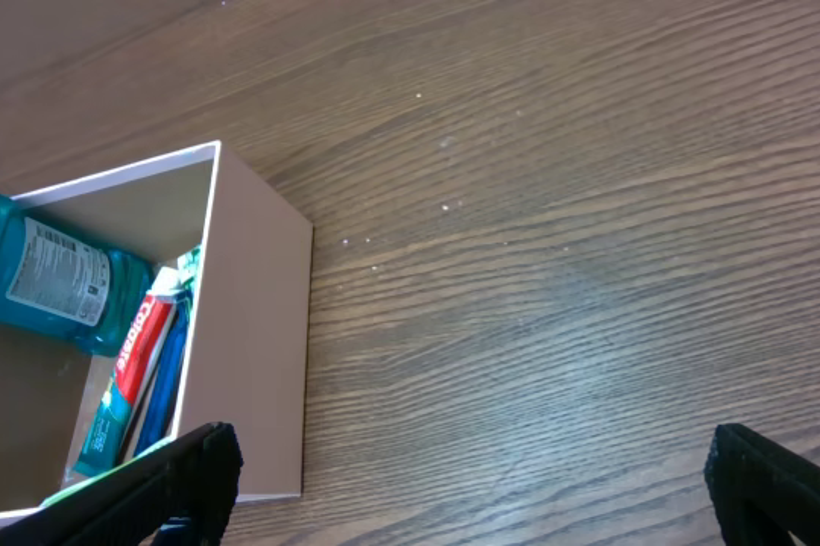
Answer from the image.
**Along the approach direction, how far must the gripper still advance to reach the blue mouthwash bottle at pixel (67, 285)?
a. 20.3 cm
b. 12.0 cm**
a.

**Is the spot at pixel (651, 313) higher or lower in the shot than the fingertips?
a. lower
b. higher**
b.

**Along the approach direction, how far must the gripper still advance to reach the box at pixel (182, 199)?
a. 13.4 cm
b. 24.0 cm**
b.

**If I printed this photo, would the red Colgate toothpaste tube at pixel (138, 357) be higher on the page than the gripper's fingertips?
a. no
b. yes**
b.

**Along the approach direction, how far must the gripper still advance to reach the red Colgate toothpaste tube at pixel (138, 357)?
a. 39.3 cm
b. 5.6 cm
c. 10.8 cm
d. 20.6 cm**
d.

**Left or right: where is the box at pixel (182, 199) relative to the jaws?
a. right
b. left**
b.

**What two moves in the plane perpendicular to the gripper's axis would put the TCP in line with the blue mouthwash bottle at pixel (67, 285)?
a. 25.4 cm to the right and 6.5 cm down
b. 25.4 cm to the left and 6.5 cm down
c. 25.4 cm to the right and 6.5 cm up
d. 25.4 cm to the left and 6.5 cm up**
b.

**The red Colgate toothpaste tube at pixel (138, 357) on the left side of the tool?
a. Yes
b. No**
a.

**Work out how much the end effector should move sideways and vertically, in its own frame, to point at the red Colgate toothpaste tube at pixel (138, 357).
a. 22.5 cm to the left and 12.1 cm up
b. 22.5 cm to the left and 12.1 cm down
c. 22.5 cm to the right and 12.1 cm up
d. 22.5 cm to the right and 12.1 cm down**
b.

